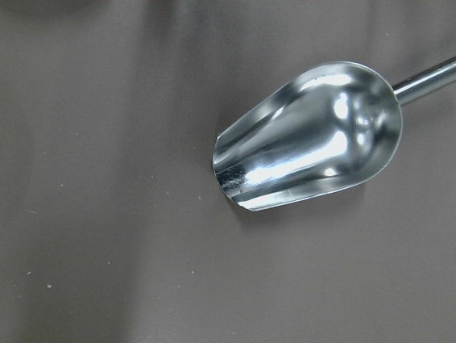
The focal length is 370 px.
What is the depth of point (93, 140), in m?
0.309
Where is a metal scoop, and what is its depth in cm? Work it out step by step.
Location: (310, 136)
Opposite edges: (319, 66), (357, 185)
Size in the image = sqrt((357 - 319)^2 + (185 - 66)^2) = 125 px
Actual size: about 9.7 cm
Depth = focal length * actual size / size in the image = 370 * 9.7 / 125 = 28.7 cm
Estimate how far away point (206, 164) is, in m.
0.314
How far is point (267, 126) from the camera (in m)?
0.295
